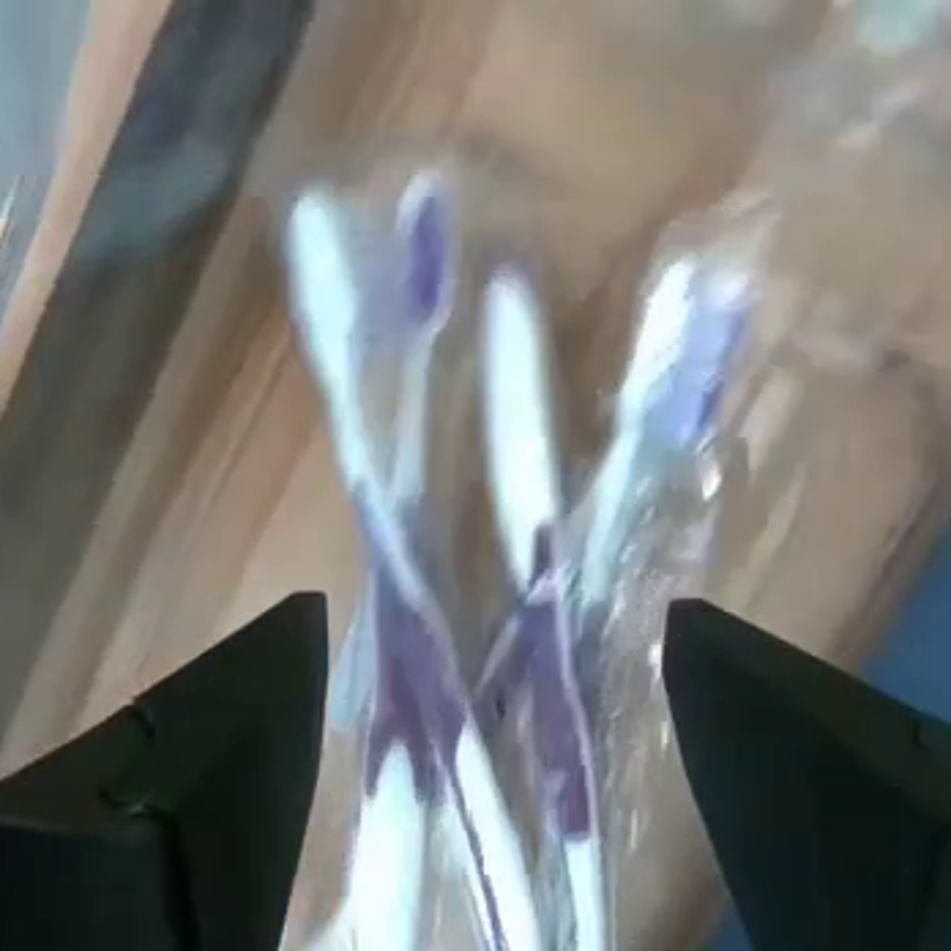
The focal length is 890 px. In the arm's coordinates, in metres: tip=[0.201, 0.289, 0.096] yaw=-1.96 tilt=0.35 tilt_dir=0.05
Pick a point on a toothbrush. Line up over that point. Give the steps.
Toothbrush: pixel (427, 761)
Spot straight below the gripper: (530, 584)
Error right in the picture ≈ -0.020 m
Error up in the picture ≈ -0.035 m
Picture right, in the arm's axes = (cos(yaw), sin(yaw)) = (cos(-1.96), sin(-1.96)) = (-0.379, -0.925)
Picture up, in the arm's axes = (-sin(yaw), cos(yaw)) = (0.925, -0.379)
Move = error right × picture right + error up × picture up = -0.020 × (-0.379, -0.925) + (-0.035) × (0.925, -0.379) = (-0.025, 0.032) m
New position = tip + move = (0.201, 0.289) + (-0.025, 0.032) = (0.176, 0.321) m
Distance to move = √((-0.025)² + 0.032²) = 0.041 m
Lined up before the move (within 0.02 m)? 0.041 ≥ 0.02, so no
